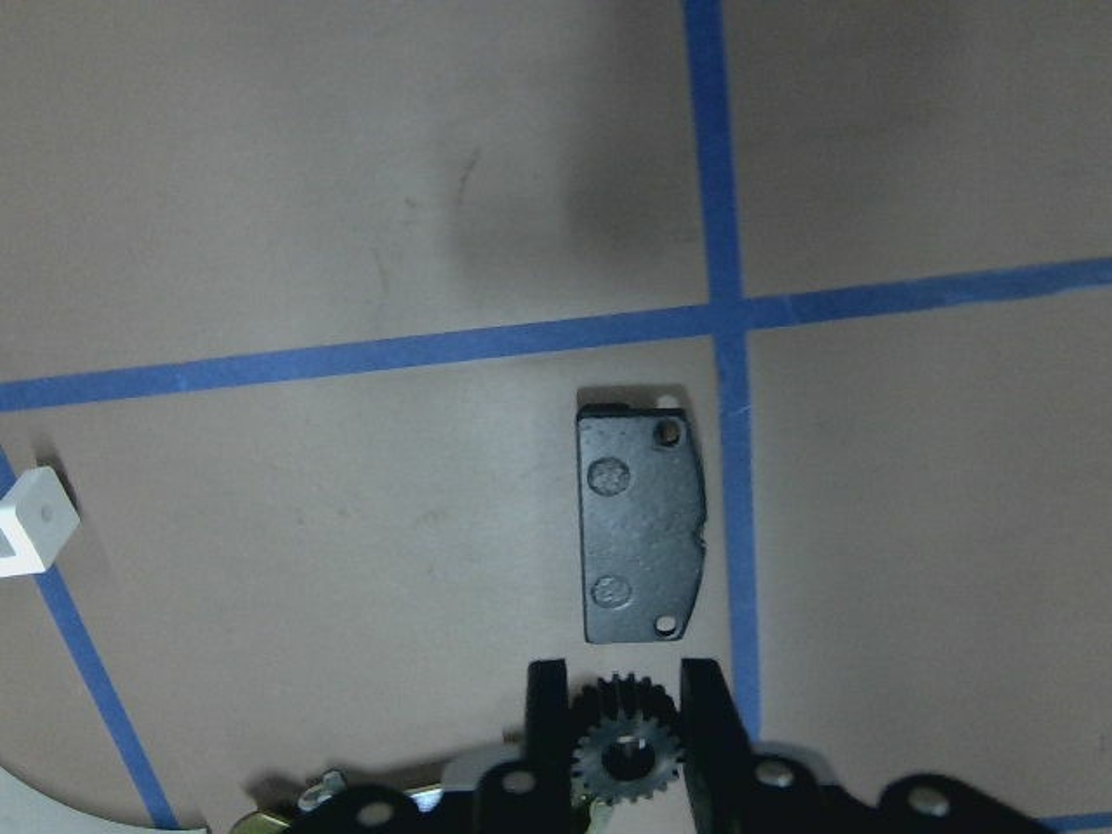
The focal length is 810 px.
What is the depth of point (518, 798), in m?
0.109
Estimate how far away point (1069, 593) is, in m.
0.286
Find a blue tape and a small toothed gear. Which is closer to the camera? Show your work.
Blue tape: pixel (52, 586), depth ≈ 28.5 cm
Small toothed gear: pixel (628, 756), depth ≈ 15.3 cm
Compare the depths: 15.3 < 28.5
Closer to the camera: small toothed gear
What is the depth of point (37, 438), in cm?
26.1
